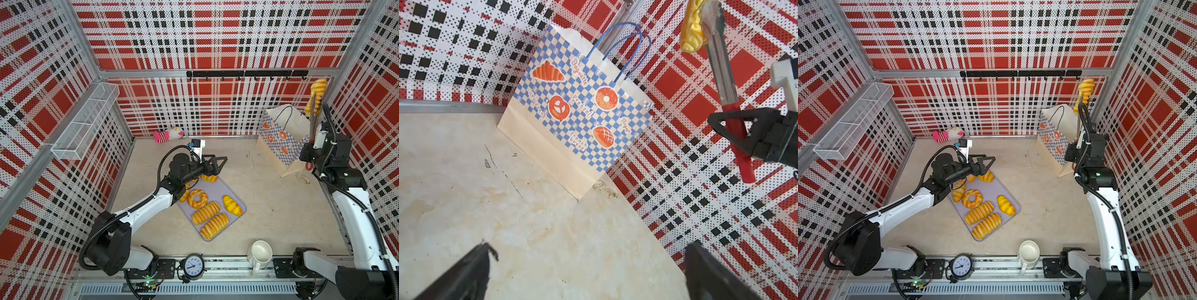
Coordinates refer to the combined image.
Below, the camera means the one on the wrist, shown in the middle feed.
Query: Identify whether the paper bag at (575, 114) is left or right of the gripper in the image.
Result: left
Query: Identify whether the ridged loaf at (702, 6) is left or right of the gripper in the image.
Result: right
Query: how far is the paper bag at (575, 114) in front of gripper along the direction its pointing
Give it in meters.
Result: 0.373
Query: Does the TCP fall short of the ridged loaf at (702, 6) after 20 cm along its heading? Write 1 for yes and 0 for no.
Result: 1
